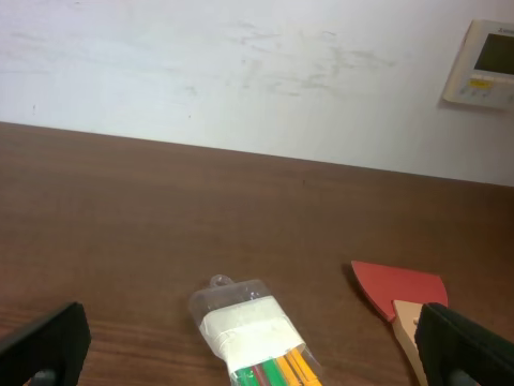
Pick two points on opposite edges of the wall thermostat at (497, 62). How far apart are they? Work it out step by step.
Actual span ≈ 12.7 cm
Edges: (491, 106), (504, 23)
Span in the image = √((504 − 491)² + (106 − 23)²) = 84 px
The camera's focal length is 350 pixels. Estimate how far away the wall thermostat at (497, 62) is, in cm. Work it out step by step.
Depth = focal length × actual span / span in the image = 350 × 12.7 / 84 = 52.9 cm
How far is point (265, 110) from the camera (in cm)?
59.5
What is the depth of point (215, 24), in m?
0.530
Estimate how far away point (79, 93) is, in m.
0.581
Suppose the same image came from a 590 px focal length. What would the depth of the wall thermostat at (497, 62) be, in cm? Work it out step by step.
Depth = focal length × actual span / span in the image = 590 × 12.7 / 84 = 89.2 cm
